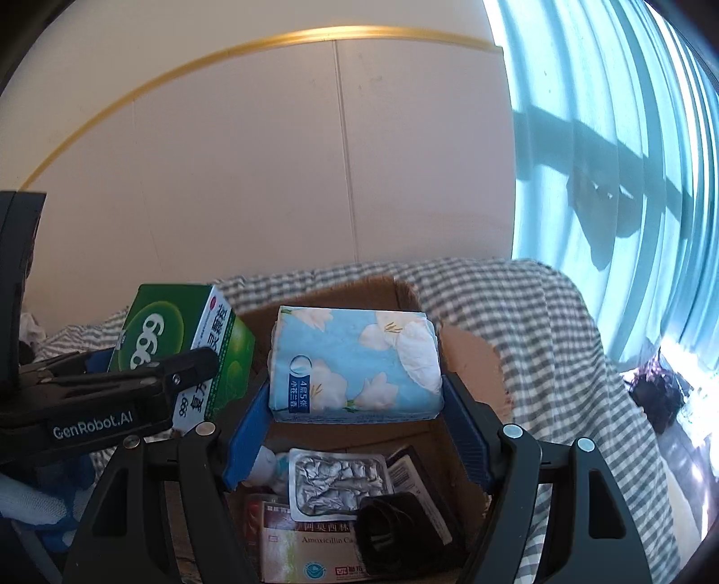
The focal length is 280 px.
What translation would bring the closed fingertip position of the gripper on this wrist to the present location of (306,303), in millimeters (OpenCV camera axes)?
(-56, -33, 160)

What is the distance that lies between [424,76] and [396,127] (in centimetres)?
11.8

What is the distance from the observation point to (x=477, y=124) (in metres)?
0.398

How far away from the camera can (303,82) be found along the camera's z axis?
0.344 m

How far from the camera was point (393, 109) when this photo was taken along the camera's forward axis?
381 millimetres

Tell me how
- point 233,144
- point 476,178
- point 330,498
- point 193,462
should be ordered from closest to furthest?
point 193,462 → point 330,498 → point 233,144 → point 476,178

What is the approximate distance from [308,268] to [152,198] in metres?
0.347

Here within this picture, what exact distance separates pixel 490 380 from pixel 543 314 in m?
0.250

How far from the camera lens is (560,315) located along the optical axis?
13.59 inches

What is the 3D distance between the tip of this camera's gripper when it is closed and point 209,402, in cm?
9.2

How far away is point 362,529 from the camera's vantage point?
17.0cm

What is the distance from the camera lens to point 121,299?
0.467 metres

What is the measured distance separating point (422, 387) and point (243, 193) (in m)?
0.443

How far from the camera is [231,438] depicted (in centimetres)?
6.7

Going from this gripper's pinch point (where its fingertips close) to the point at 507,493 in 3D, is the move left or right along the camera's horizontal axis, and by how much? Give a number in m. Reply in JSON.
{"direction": "right", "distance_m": 0.034}

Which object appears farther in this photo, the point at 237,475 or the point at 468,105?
the point at 468,105

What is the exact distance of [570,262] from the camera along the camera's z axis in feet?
2.079

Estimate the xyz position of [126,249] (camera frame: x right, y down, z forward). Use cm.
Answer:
(-49.0, -10.7, 42.2)

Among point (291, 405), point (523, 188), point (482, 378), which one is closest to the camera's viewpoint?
point (291, 405)

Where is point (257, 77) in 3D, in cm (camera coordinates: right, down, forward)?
(-17.0, -37.3, 32.7)

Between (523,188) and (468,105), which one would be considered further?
(523,188)

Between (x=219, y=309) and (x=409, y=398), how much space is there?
0.125m

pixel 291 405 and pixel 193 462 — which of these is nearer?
pixel 193 462

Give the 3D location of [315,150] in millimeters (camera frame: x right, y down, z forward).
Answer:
(-72, -245, 404)

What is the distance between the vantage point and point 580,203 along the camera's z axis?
1.790 ft

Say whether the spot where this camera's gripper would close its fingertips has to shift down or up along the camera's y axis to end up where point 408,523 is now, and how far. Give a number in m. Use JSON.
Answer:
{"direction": "down", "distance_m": 0.133}

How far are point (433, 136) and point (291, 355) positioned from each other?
17.90 inches
